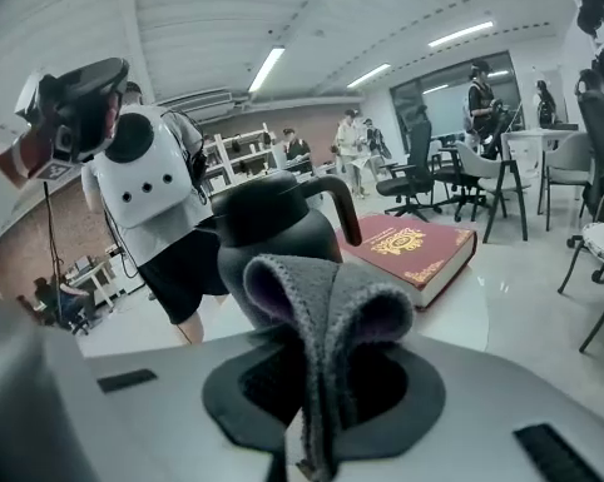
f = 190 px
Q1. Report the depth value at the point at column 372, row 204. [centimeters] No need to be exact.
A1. ~279 cm.

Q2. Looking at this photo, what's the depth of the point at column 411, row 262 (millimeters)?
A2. ~246 mm.

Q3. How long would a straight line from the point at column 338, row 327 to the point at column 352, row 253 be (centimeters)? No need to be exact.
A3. ~27 cm.

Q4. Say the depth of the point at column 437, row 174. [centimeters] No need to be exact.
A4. ~152 cm.

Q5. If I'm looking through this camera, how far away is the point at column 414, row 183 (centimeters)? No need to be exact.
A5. ~151 cm.

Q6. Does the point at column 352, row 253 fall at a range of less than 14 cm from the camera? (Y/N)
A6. N.

